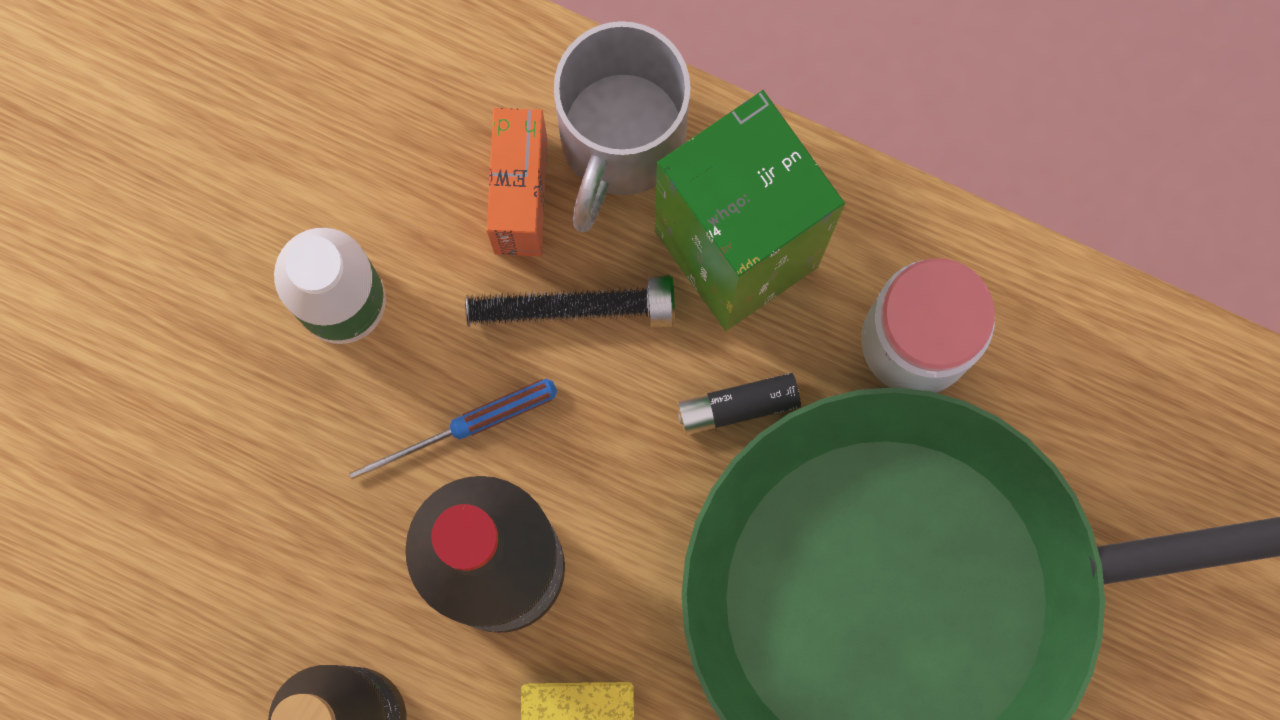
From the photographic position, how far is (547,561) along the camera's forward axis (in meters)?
1.25

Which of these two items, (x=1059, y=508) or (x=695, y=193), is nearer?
(x=695, y=193)

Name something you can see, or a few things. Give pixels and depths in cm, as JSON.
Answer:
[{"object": "bottle", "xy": [330, 285], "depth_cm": 134.0}, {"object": "bolt", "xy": [578, 305], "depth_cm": 144.0}]

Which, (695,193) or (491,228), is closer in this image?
(695,193)

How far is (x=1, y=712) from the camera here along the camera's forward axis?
4.697 ft

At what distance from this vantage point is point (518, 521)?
1.23 metres

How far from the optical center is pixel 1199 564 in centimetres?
139.2

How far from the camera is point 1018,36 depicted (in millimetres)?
2232

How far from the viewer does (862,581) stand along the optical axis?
1.44 m

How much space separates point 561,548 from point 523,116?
9.78 inches

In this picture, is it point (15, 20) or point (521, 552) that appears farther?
point (15, 20)

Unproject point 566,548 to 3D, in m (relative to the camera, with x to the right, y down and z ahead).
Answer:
(-0.043, 0.110, 1.444)

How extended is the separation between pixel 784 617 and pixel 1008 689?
13.6cm

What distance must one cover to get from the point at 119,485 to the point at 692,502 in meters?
0.34

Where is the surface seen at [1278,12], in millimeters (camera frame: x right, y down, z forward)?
(579, -315, 2235)

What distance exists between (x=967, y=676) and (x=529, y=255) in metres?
0.36

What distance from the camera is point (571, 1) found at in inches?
88.04

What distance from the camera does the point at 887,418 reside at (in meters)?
1.43
